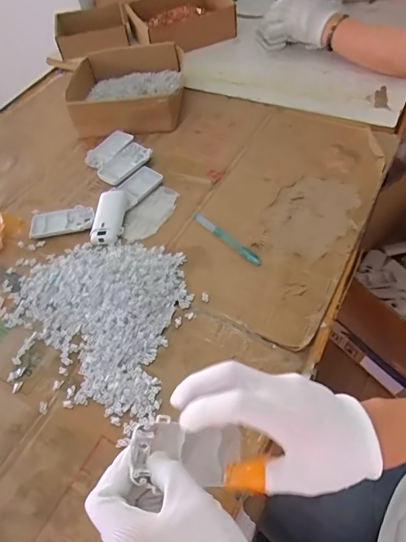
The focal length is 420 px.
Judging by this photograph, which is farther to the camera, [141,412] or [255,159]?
[255,159]

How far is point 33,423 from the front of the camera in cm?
45.4

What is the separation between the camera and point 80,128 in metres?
0.745

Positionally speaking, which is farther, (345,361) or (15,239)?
(345,361)

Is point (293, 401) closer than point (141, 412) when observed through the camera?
Yes

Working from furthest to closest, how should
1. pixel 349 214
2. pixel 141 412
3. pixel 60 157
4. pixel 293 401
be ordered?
pixel 60 157
pixel 349 214
pixel 141 412
pixel 293 401

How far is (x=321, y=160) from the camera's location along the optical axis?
668 millimetres

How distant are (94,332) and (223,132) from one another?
1.376 ft

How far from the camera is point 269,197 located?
63.4cm

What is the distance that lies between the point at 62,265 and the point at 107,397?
202 mm

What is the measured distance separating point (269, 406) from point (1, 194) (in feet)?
1.949

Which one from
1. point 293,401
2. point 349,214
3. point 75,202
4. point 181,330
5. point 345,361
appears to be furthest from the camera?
point 345,361

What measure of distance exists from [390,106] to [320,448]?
24.90 inches

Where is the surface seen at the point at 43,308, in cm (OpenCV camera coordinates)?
(-20.6, 4.8, 53.7)

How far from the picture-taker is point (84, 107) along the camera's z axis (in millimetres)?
714

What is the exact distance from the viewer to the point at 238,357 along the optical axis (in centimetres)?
48.5

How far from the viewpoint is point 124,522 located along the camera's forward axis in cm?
27.0

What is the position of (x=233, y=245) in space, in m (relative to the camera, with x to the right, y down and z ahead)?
(0.042, -0.035, 0.572)

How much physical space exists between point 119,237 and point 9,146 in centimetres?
34.2

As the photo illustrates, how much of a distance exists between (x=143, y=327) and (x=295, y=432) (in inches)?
10.07

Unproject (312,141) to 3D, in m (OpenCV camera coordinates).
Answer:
(0.184, -0.218, 0.702)

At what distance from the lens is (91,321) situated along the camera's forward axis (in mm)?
514

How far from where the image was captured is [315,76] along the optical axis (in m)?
0.803
